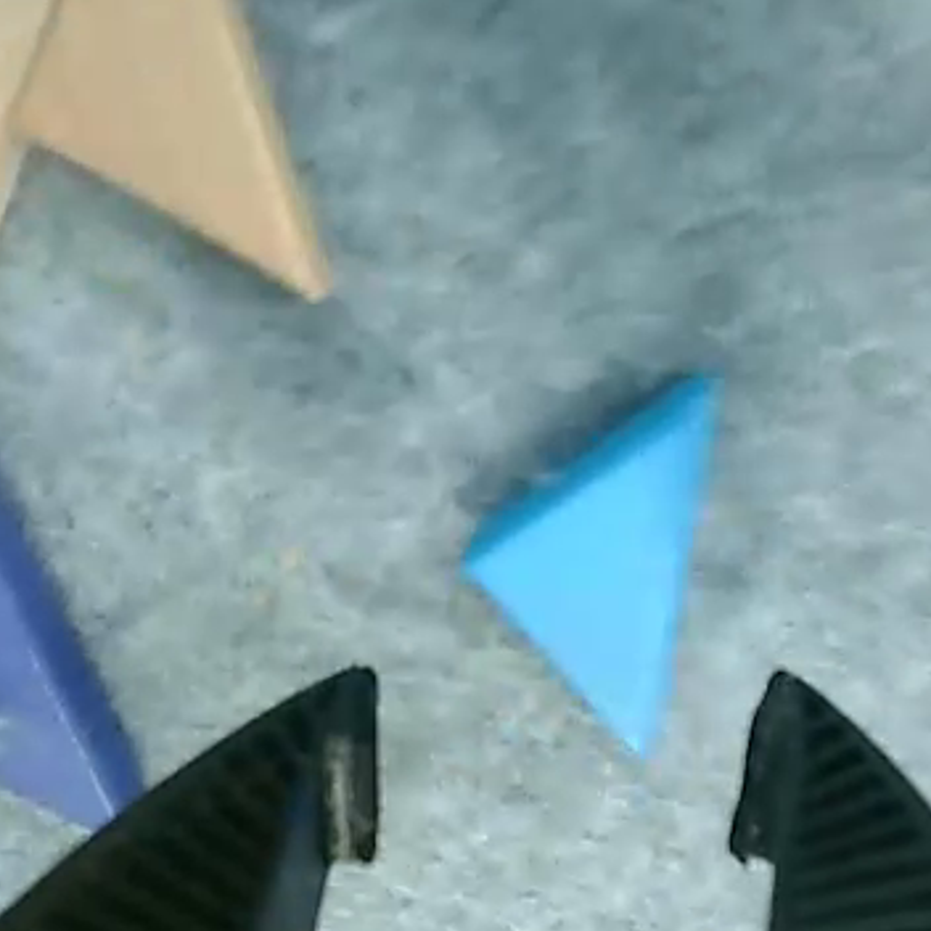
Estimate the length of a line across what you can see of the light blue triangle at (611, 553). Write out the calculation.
True span ≈ 2.4 cm
Opposite edges: (476, 530), (687, 567)
Span in the image = √((687 − 476)² + (567 − 530)²) = 214 px
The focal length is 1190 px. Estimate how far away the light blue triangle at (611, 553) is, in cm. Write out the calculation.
Distance = focal length × true span / span in the image = 1190 × 2.4 / 214 = 13.3 cm
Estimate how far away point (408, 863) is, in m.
0.169
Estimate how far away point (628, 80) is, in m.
0.118
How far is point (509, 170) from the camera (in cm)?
12.3
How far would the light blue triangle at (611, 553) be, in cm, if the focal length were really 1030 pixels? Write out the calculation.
Distance = focal length × true span / span in the image = 1030 × 2.4 / 214 = 11.6 cm
